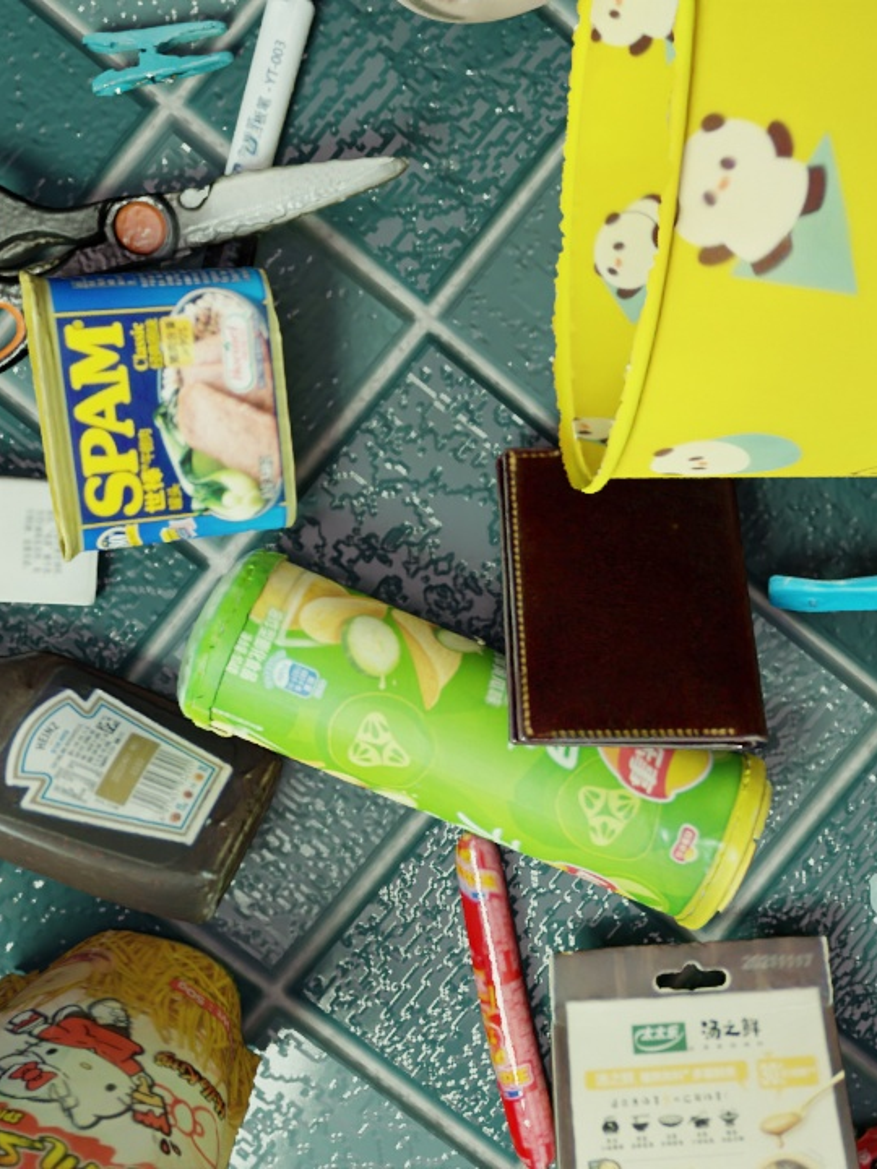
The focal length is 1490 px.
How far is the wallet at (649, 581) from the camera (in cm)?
56.1
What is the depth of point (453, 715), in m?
0.531
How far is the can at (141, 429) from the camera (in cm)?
54.4
